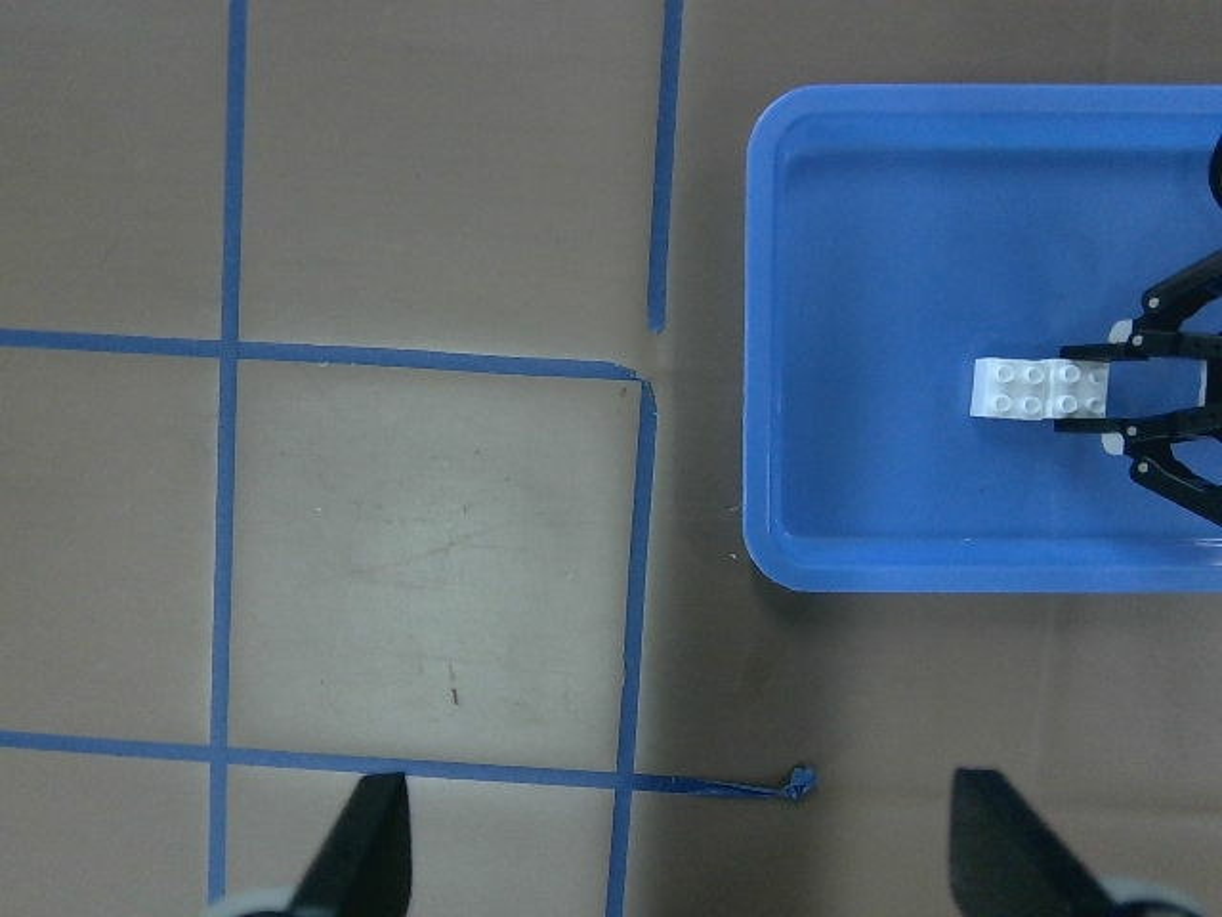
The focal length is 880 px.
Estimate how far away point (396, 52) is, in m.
0.490
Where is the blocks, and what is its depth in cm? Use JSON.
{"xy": [1037, 388], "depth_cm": 47.6}
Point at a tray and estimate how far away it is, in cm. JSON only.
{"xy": [957, 568], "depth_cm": 47.6}
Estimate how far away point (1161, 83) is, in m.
0.481
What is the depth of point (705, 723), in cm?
51.8
